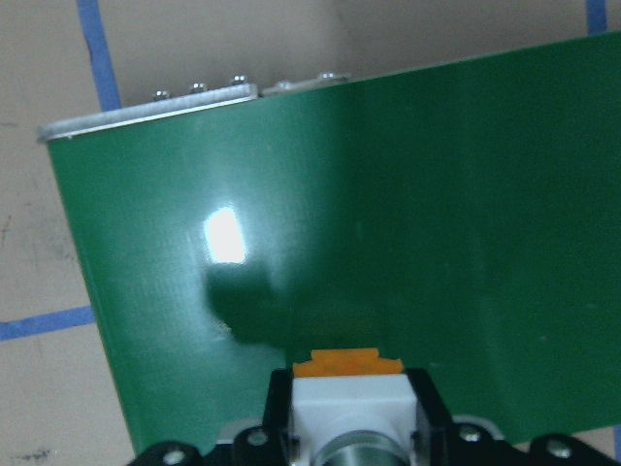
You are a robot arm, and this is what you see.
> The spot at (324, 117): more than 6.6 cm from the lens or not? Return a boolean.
True
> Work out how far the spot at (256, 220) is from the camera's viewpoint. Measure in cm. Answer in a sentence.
Relative to the camera, the spot at (256, 220) sits at a depth of 16.3 cm.
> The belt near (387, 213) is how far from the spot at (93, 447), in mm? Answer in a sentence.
The Euclidean distance from the spot at (93, 447) to the belt near (387, 213) measures 219 mm.
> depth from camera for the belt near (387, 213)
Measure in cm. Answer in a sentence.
The distance between the lens and the belt near (387, 213) is 16.4 cm.
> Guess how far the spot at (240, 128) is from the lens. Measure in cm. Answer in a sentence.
Measured from the camera, the spot at (240, 128) is 15.7 cm away.
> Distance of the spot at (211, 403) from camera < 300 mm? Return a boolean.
True
